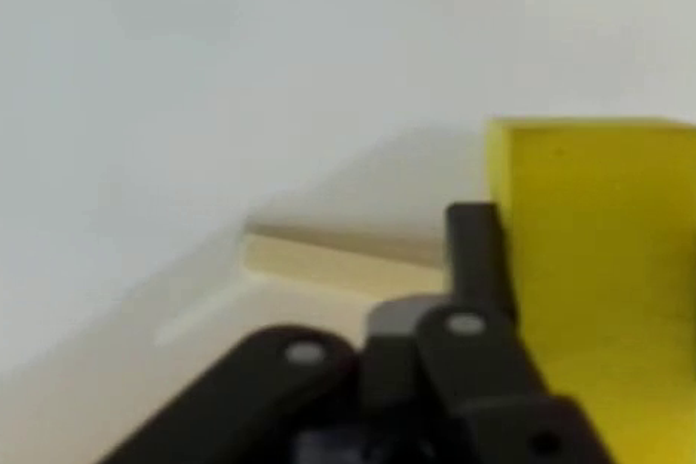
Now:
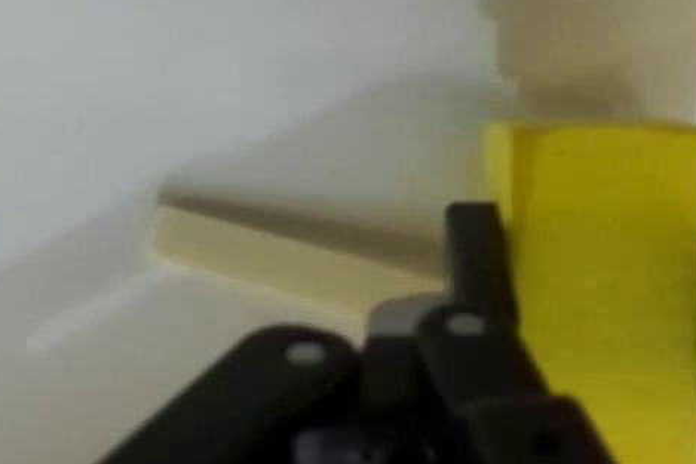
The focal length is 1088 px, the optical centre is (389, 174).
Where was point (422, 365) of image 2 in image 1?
on the gripper
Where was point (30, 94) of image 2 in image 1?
[148, 162]
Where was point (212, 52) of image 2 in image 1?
[279, 122]
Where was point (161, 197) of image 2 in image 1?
[247, 226]
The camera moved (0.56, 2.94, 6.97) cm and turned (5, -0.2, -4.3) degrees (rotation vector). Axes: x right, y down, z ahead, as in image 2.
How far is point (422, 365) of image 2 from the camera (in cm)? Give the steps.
In image 1: it moves with the camera, so can't triangulate
Depth by eye: about 12.1 cm
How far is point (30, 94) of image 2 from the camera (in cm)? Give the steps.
In image 1: (148, 162)
Lens distortion: small
Without the rotation = (148, 162) rotated by (-5, 0.2, 4.3) degrees = (149, 239)
Shift in y = 239 - 94 = 145 px
Pixels from centre = 239 - 174 = 65 px
Depth = (focal length * move down - pixels from centre * move ahead) / shift = (1088 * 2.94 - 65 * 6.97) / 145 = (3198.72 - 453.05) / 145 = 2745.67 / 145 = 18.9 cm
